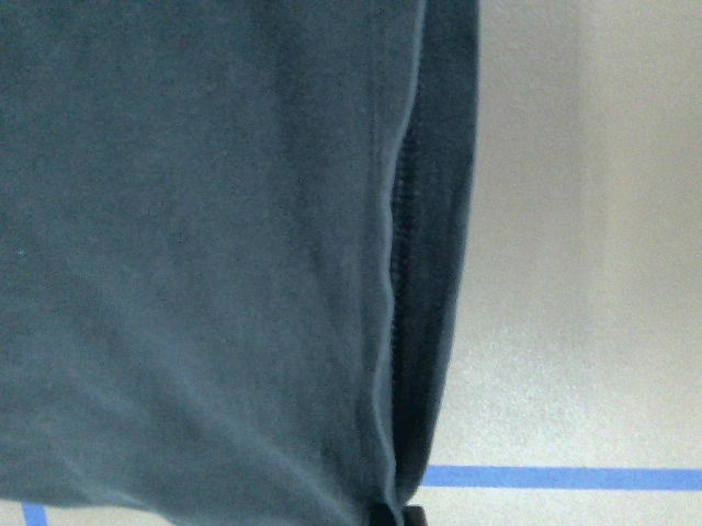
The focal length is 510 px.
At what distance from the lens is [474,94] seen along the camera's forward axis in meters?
0.148

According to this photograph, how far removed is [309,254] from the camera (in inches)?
6.45

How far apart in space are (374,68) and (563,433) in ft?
0.492

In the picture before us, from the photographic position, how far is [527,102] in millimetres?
161

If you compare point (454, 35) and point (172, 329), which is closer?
point (454, 35)

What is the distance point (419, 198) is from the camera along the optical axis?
152mm

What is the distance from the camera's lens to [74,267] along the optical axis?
0.172m

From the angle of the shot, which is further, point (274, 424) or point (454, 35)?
point (274, 424)

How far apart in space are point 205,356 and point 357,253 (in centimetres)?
6.7

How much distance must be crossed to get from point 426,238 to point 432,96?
4.1cm

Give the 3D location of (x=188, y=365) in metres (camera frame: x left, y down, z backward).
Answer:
(0.058, 0.037, -0.179)

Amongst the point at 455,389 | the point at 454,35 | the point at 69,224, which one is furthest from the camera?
the point at 455,389

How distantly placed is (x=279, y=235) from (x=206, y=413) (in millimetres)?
72

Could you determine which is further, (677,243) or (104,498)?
(104,498)

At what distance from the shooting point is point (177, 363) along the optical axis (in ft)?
0.587

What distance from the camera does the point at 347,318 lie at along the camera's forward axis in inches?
6.37

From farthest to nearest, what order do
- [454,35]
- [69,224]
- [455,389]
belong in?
[455,389], [69,224], [454,35]

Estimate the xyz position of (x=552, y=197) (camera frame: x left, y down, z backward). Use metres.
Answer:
(-0.066, -0.021, -0.169)

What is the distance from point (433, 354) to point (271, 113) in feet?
0.290

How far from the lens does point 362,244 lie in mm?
155

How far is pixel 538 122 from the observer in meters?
0.162

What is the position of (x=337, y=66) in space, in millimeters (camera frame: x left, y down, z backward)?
(4, -56, -145)

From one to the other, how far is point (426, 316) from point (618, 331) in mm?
77
